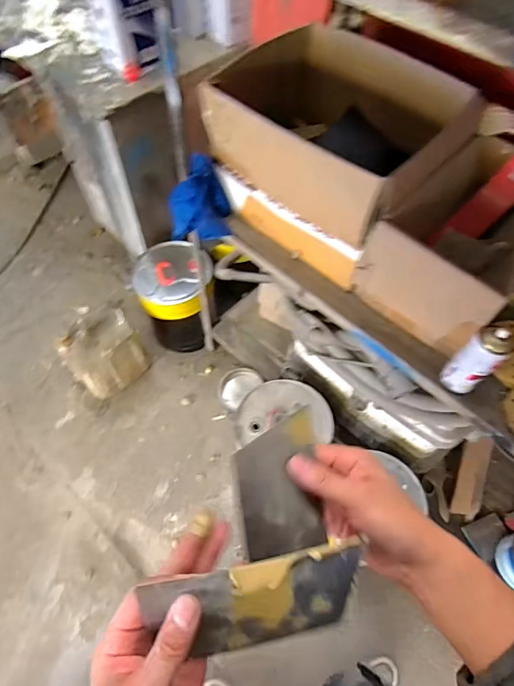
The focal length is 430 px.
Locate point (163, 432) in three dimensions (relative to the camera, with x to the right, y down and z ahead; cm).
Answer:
(-33.6, 32.0, 155.2)

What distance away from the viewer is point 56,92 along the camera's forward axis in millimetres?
1238

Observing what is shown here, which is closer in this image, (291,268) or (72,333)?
(291,268)

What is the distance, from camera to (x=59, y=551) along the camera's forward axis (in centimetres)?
136.6

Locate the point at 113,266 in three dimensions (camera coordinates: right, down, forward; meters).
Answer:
(-0.615, -0.326, 1.855)

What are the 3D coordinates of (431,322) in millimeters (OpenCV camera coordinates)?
(325, -38, 806)

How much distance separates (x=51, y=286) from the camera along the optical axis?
6.048 ft

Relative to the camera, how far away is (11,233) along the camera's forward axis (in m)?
2.085

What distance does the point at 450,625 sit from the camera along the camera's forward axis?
0.308 m

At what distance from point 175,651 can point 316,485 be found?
142mm

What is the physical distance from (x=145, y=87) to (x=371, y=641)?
1608 mm

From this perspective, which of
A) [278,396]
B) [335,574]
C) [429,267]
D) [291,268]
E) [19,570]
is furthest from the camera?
[19,570]

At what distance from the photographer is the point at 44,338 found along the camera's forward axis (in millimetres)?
1704

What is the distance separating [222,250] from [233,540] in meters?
1.220

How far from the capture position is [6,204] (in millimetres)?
2073

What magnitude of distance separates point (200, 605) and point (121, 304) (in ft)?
5.169

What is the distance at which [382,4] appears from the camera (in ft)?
1.612

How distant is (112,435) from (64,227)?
41.02 inches

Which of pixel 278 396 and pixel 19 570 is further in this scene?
pixel 19 570

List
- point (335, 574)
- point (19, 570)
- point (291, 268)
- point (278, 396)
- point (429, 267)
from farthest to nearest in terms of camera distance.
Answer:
point (19, 570), point (278, 396), point (291, 268), point (429, 267), point (335, 574)

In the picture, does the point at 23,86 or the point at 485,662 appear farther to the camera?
the point at 23,86

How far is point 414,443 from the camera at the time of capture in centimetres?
113.2

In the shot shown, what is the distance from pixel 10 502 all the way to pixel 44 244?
45.06 inches
